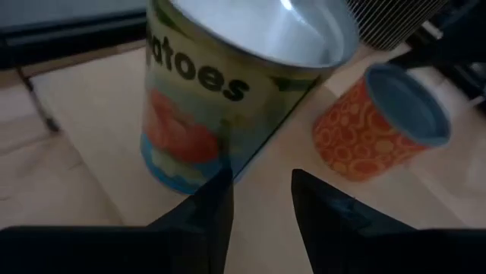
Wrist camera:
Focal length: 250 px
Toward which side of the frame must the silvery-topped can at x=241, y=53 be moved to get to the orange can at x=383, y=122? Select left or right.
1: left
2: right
2
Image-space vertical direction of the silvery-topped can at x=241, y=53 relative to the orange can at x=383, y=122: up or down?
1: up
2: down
1
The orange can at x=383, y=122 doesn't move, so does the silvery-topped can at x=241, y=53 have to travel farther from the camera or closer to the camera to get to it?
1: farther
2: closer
1
